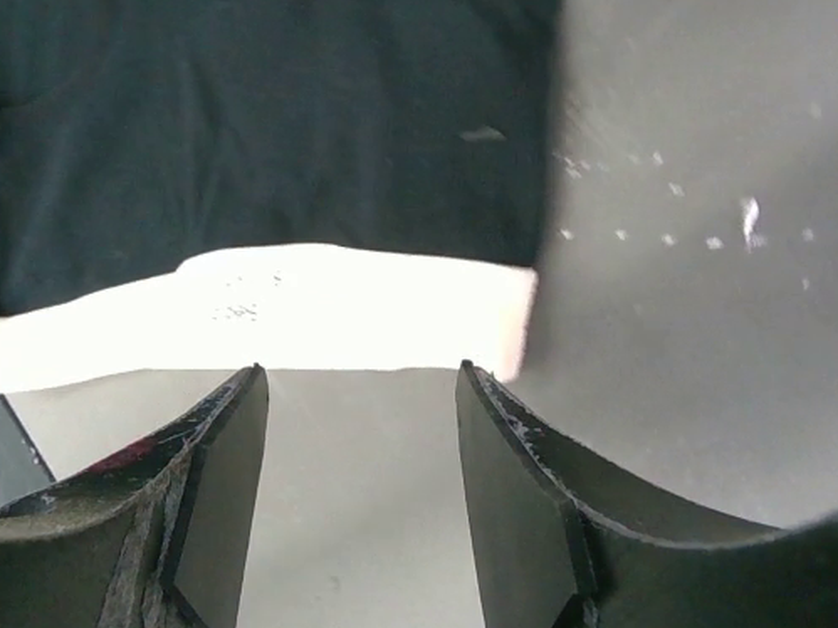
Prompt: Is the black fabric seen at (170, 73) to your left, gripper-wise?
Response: Yes.

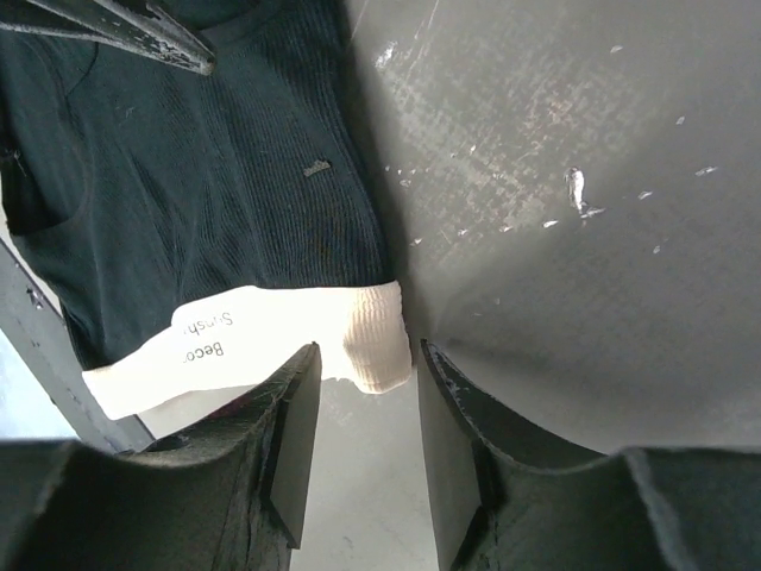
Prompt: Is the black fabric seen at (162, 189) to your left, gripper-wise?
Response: Yes.

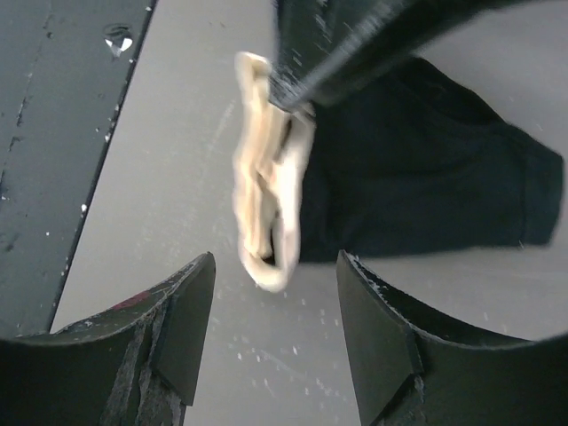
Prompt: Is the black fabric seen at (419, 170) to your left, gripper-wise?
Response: No.

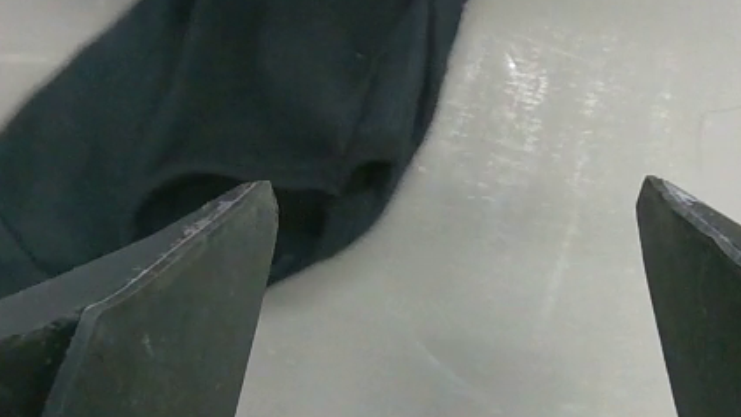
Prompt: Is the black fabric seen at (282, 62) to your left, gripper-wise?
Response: Yes.

